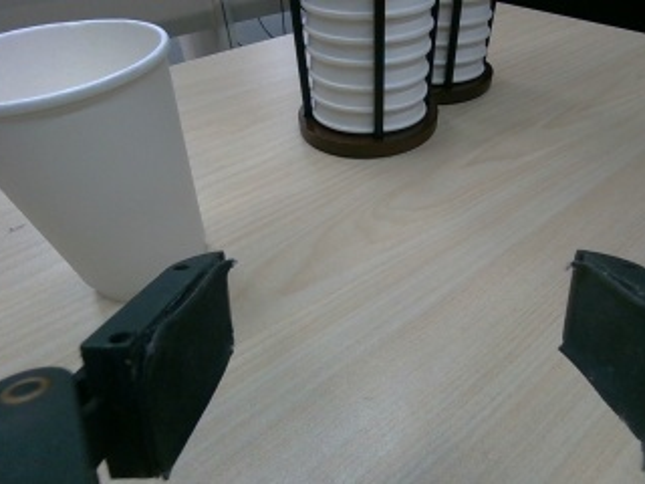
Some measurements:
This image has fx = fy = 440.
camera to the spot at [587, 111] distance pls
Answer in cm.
That's 32.3 centimeters.
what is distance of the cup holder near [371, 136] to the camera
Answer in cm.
Depth: 29.3 centimeters.
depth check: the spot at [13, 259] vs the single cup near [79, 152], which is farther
That would be the spot at [13, 259].
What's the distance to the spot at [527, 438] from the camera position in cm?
Roughly 15.1 centimeters from the viewpoint.
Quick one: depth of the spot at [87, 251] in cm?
19.4 centimeters.
